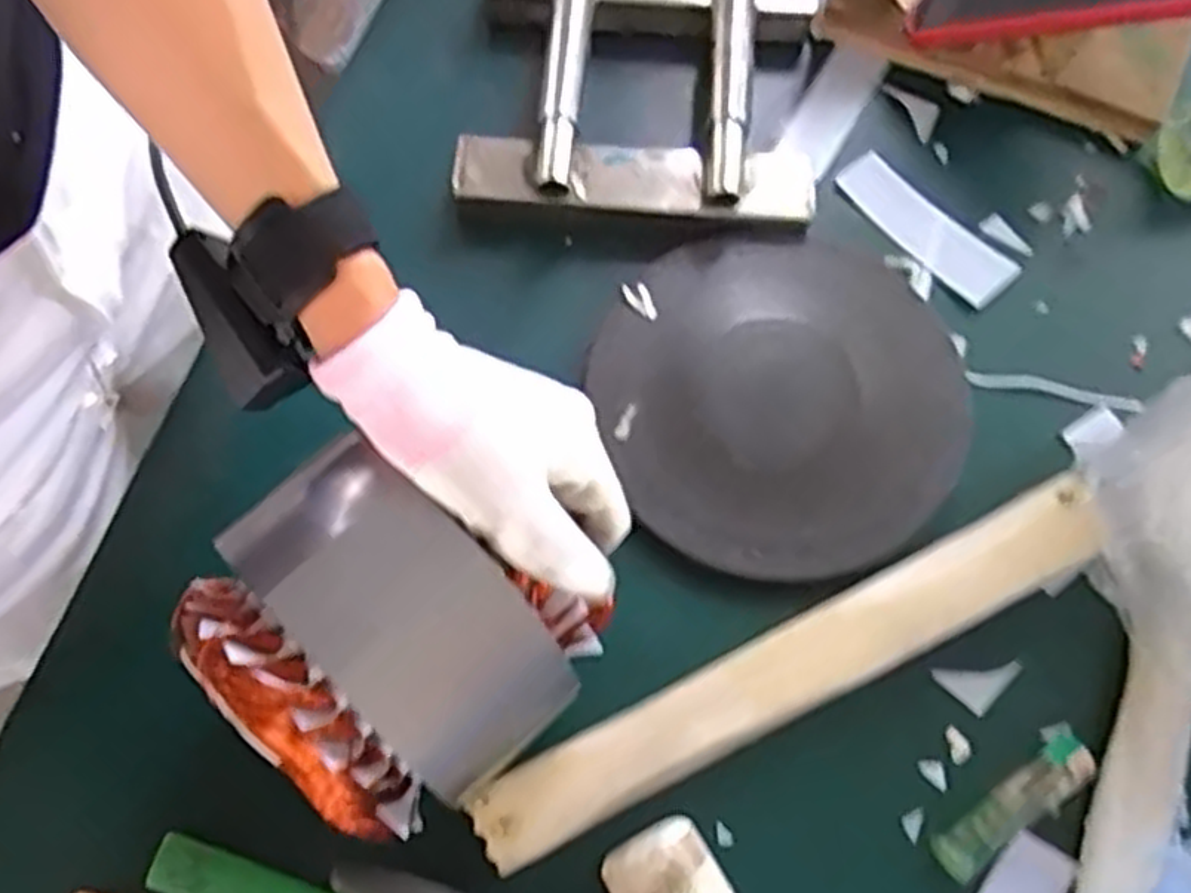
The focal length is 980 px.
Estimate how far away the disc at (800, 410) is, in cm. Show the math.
Opposite edges: (583, 387), (970, 387)
True span: about 20.4 cm
Apparent span = 970 - 583 = 387 px
Depth = focal length * true span / apparent span = 980 * 20.4 / 387 = 51.7 cm
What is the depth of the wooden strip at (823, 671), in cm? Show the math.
Opposite edges: (483, 837), (1095, 509)
True span: about 32.9 cm
Apparent span = sqrt((1095 - 483)^2 + (837 - 509)^2) = 694 px
Depth = focal length * true span / apparent span = 980 * 32.9 / 694 = 46.5 cm
